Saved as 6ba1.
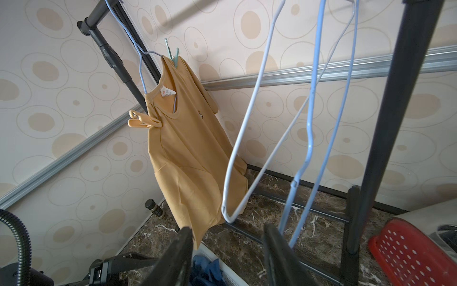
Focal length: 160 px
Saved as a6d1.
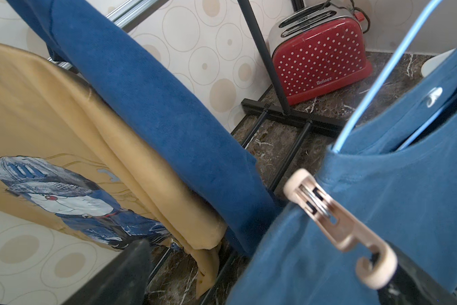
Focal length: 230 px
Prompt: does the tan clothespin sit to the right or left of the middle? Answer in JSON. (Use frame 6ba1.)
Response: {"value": "left"}

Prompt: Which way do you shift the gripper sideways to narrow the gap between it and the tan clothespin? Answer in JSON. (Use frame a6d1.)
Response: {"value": "right"}

